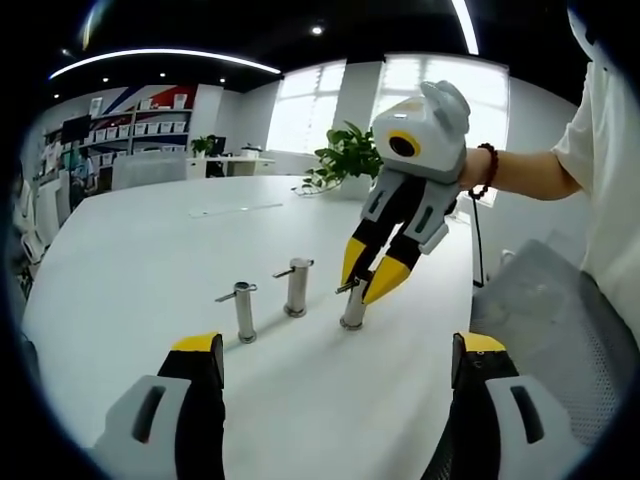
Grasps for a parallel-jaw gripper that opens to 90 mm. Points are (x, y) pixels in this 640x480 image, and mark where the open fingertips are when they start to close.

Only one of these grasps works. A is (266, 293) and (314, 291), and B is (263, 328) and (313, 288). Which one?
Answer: A

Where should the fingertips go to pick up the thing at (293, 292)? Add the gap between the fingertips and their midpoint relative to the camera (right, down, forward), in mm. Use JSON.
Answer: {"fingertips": [[279, 285], [312, 292]], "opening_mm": 36, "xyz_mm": [-41, 47, 218]}

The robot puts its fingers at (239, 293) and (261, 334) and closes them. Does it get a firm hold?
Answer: Yes

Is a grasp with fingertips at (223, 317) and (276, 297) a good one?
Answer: No

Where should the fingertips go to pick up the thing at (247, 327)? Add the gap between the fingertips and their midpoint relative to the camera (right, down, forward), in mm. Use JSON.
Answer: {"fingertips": [[213, 302], [275, 324]], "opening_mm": 64, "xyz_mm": [-81, 61, 168]}

